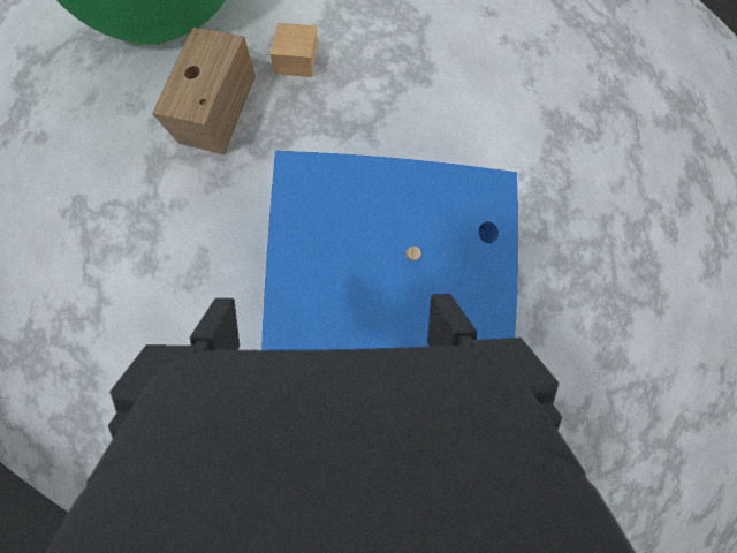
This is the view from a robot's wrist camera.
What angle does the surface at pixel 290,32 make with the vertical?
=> About 90°.
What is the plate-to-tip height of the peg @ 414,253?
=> About 0.7 centimeters.
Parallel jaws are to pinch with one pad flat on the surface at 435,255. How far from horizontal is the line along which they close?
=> About 90°.
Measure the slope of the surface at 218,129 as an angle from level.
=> About 90°.
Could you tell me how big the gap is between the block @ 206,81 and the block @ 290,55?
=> About 1.5 centimeters.
